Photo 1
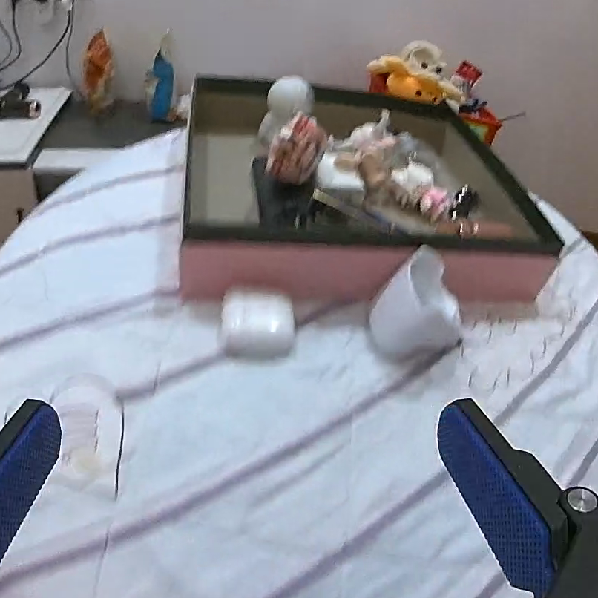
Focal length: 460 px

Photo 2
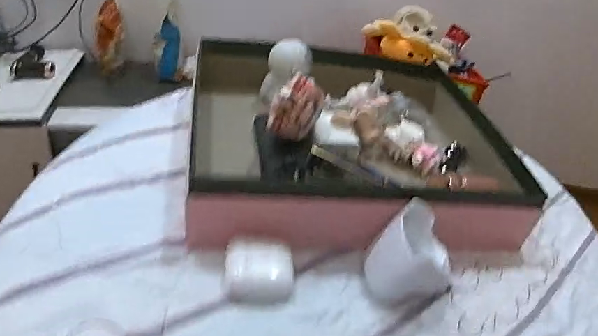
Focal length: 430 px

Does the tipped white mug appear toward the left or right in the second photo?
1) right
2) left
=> 1) right
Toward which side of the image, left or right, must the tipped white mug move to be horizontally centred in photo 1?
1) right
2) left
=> 2) left
